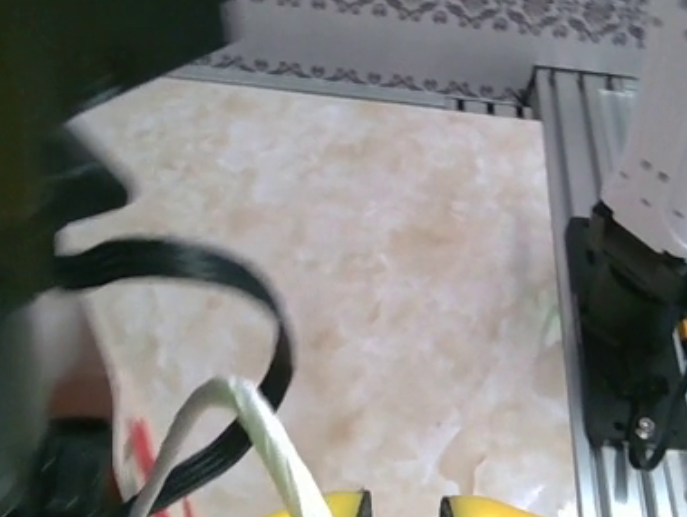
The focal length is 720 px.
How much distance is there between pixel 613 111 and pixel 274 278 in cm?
37.5

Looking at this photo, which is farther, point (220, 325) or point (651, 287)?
point (220, 325)

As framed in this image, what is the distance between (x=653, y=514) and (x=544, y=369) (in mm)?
116

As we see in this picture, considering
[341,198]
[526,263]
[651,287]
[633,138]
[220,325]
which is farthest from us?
[341,198]

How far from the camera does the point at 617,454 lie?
44.7 centimetres

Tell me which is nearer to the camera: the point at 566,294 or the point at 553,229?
the point at 566,294

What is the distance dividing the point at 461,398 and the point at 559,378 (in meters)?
0.07

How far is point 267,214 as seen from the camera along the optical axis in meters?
0.58

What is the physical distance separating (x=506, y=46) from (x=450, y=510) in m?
0.68

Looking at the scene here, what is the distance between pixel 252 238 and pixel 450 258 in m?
0.15

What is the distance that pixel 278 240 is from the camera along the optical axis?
0.56 m

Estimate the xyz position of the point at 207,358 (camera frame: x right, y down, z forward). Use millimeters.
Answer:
(-91, 67, 490)

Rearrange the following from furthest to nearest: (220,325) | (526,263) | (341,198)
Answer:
1. (341,198)
2. (526,263)
3. (220,325)

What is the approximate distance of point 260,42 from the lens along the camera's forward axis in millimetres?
739

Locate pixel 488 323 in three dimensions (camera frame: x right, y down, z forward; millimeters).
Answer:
(106, 47, 512)

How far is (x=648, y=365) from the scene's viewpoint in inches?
18.57

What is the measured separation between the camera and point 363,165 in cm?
61.6

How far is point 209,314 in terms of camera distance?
513 millimetres

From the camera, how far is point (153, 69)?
0.08m

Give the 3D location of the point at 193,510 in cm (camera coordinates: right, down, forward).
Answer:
(-8.6, 14.6, 41.7)

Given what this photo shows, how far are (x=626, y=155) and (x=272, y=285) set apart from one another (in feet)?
0.90

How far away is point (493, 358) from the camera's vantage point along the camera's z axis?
49.3 cm
